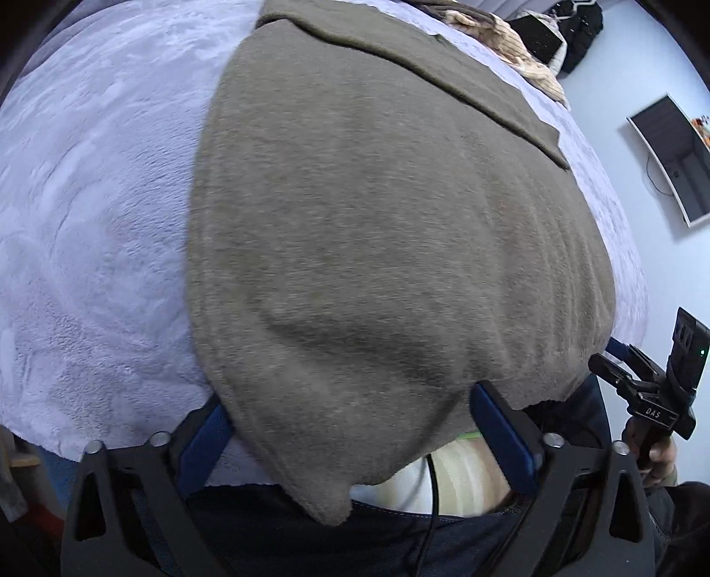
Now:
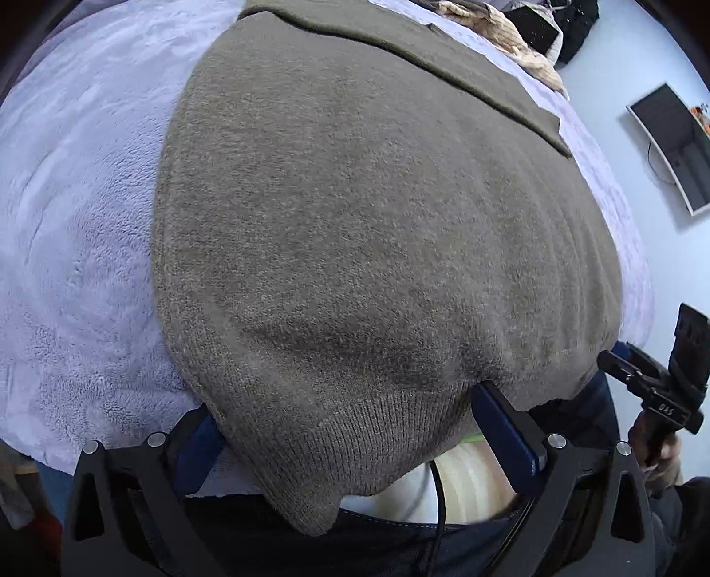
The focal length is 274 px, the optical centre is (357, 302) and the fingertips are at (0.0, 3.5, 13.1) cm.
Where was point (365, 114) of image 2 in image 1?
[382, 131]
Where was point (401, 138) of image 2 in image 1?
[414, 155]
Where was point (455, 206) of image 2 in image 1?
[461, 219]
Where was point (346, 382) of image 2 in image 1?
[362, 374]
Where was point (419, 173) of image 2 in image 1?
[429, 189]
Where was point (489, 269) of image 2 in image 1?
[488, 277]
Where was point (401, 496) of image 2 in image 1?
[400, 487]
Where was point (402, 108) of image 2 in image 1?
[414, 125]
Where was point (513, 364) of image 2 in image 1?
[509, 362]
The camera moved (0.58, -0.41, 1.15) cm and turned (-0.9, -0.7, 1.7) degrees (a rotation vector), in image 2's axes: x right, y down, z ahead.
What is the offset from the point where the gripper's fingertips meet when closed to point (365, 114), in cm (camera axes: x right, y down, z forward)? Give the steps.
Match in image 1: (382, 131)
Lens distortion: too large to triangulate
Depth by eye ≈ 11.1 cm
Right of the camera ≈ 0.4 cm
Down from the camera ≈ -9.2 cm
Offset = (right, down, depth) − fingertips = (0.4, -9.2, 11.1) − (0.0, 3.5, 13.1) = (0.4, -12.7, -2.0) cm
If I closed now, would that point be between the fingertips? no
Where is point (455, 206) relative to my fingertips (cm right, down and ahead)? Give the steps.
Match in image 1: (461, 219)
Lens distortion: small
Corrected for the turn = (461, 219) rotated by (0.9, 0.7, -1.7) degrees = (463, 211)
Disparity in x = 463 − 455 = 8 px, too small to triangulate
Depth by eye ≈ 11.5 cm
Right of the camera ≈ 4.5 cm
Down from the camera ≈ -4.4 cm
Offset = (right, down, depth) − fingertips = (4.5, -4.4, 11.5) − (0.0, 3.5, 13.1) = (4.5, -7.9, -1.6) cm
If I closed now, would that point be between the fingertips? no
